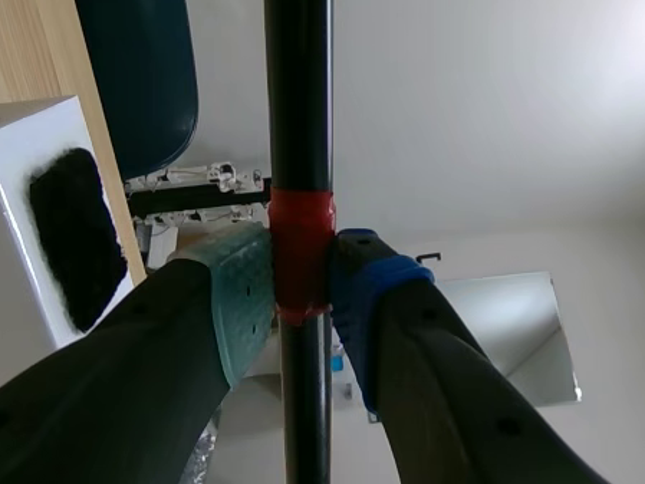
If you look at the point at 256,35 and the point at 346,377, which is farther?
the point at 346,377

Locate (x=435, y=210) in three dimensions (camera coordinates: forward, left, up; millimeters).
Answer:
(2416, -492, 137)

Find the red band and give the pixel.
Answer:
[299,253]

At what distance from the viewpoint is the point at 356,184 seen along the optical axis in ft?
7.205

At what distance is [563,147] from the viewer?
2.035m

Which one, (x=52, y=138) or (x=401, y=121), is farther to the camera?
(x=401, y=121)

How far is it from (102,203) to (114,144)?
29.0 cm

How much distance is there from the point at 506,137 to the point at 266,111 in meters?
0.852

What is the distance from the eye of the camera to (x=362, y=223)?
2492 millimetres

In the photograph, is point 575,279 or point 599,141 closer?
point 599,141

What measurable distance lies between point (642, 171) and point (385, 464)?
1.621 metres

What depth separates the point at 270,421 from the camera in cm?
248.7

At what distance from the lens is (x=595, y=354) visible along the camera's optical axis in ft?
8.056

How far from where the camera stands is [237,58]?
155.1 cm

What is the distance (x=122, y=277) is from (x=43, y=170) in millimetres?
98

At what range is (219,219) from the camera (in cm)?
215.3

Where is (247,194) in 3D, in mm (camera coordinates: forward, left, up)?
(1932, 252, 162)

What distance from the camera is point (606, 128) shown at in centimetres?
194.3
